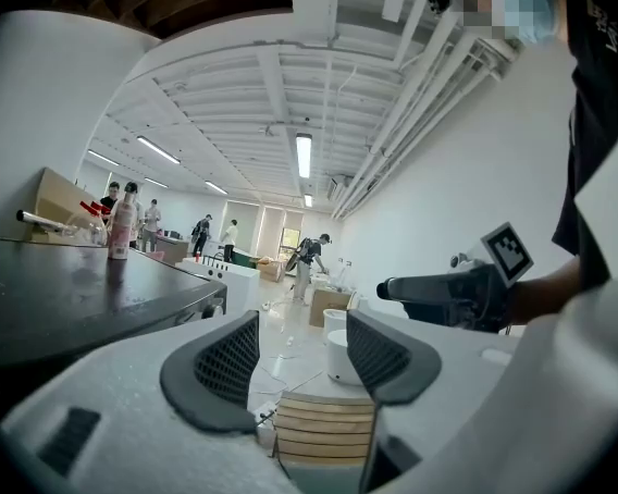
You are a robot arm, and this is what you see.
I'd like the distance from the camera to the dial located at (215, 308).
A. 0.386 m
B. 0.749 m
A
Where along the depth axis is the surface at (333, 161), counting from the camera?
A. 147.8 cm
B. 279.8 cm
B
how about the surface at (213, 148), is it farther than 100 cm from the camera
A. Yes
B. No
A
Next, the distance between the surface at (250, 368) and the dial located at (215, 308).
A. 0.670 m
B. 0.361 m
B
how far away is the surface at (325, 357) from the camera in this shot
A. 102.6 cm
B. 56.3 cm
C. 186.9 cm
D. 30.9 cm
C
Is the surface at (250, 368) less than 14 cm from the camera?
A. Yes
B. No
A
